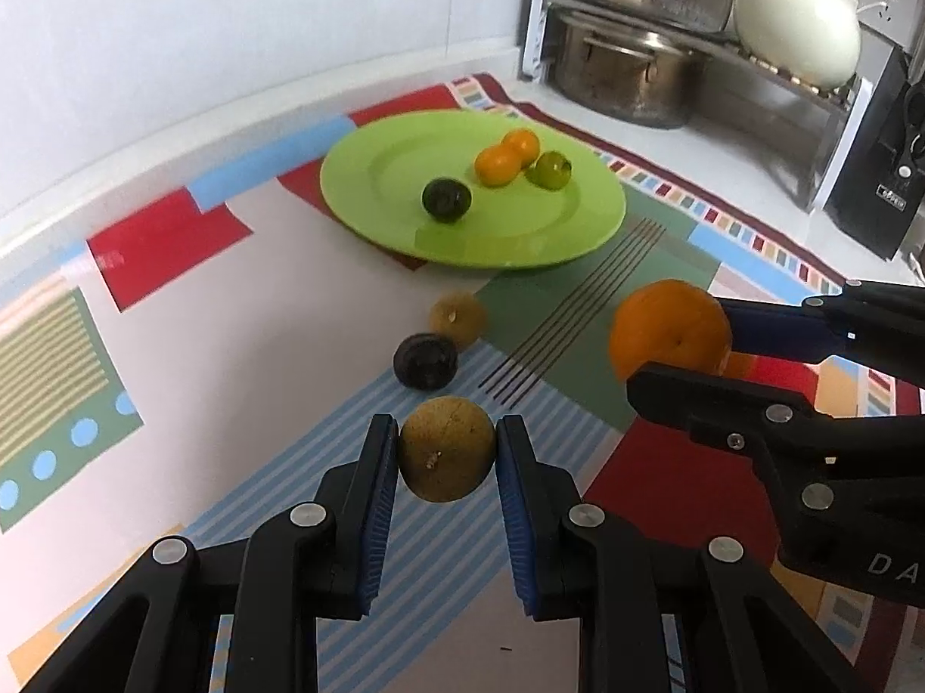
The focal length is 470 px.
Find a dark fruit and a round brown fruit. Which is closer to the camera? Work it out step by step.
Dark fruit: at (423, 362), depth ~ 20.1 cm
Round brown fruit: at (445, 460), depth ~ 10.9 cm
Compare the depths: 10.9 < 20.1
Answer: round brown fruit
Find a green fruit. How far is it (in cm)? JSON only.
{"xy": [554, 171], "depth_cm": 32.8}
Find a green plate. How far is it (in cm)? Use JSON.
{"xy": [374, 177], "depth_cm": 32.8}
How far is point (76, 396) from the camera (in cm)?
19.0
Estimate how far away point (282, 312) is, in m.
0.244
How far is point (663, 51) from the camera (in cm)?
40.7
